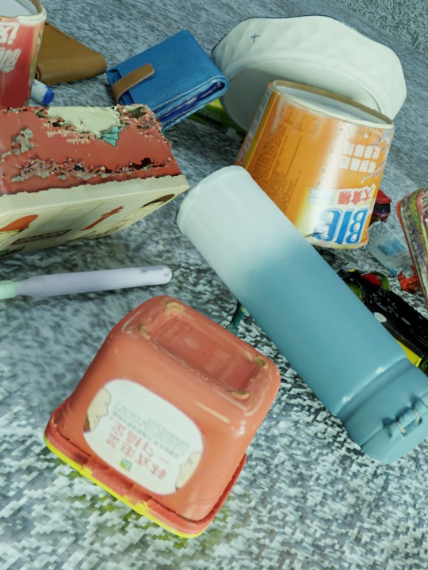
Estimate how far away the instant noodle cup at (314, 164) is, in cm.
67.0
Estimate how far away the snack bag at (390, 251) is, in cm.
72.6
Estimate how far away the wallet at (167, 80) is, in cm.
74.0
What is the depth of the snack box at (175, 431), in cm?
34.5
